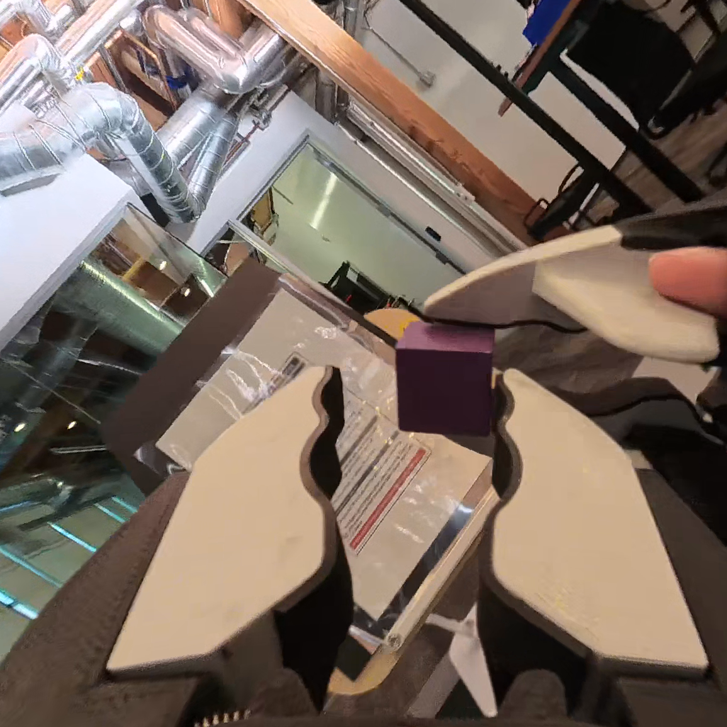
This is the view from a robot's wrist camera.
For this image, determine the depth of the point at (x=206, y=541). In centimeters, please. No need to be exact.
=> 8
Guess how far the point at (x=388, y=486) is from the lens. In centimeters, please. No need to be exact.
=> 49
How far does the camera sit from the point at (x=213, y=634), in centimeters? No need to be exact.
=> 6
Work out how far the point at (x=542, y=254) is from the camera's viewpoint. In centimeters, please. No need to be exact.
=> 13
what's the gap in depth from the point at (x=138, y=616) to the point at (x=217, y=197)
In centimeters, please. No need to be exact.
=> 410
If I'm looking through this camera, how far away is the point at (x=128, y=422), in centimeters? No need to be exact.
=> 62
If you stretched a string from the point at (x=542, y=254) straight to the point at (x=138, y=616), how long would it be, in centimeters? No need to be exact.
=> 12
